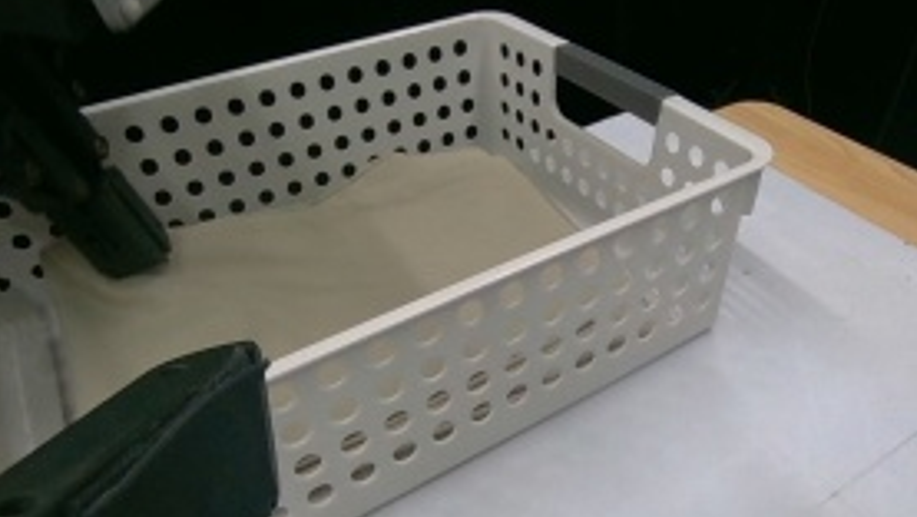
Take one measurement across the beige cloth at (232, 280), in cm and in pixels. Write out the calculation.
Real size ~ 22.5 cm
Edge pixels: (61, 330), (539, 193)
Size in the image = sqrt((539 - 61)**2 + (330 - 193)**2) = 497 px
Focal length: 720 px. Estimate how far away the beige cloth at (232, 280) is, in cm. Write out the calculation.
Depth = focal length * real size / size in the image = 720 * 22.5 / 497 = 32.6 cm
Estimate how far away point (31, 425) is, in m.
0.280
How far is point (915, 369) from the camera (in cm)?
29.6
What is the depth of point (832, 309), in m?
0.325
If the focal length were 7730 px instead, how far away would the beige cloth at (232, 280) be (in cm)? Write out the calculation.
Depth = focal length * real size / size in the image = 7730 * 22.5 / 497 = 349.9 cm
